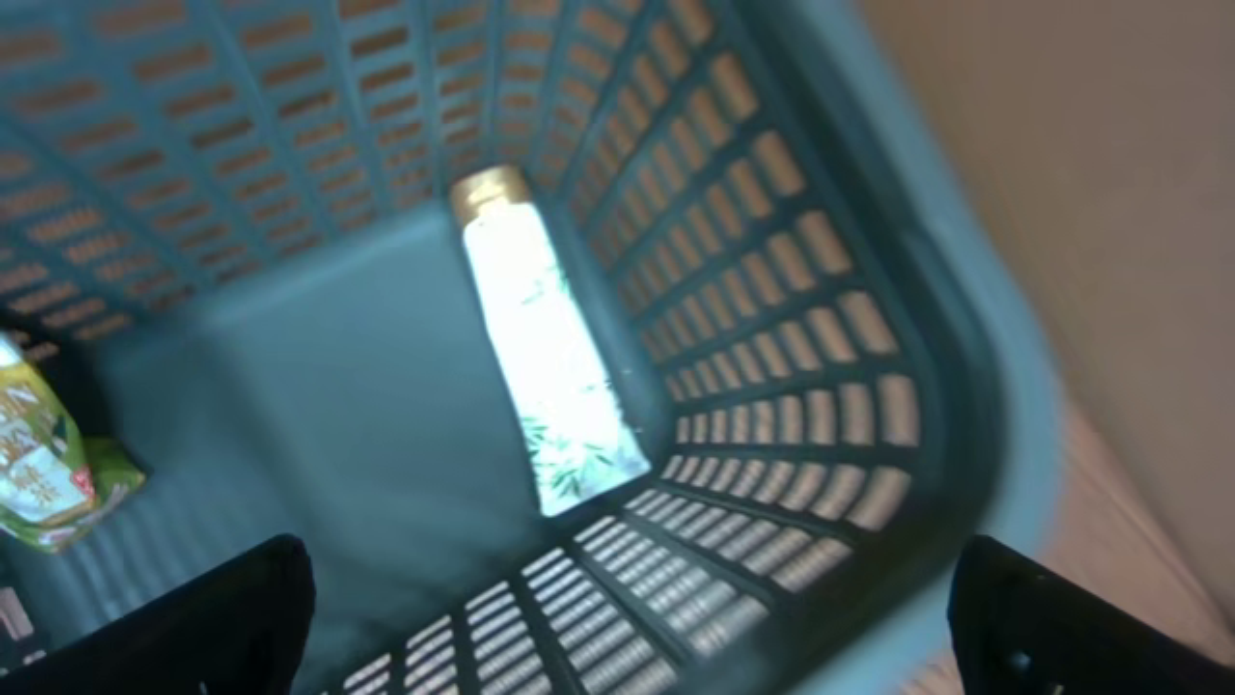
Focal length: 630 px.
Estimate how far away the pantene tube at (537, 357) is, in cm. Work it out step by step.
Actual span ≈ 21.1 cm
Edge pixels: (461, 182), (597, 493)
Span in the image = √((597 - 461)² + (493 - 182)²) = 339 px
Depth = focal length × actual span / span in the image = 630 × 21.1 / 339 = 39.2 cm
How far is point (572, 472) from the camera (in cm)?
38.5
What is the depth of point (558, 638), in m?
0.264
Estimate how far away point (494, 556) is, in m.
0.383
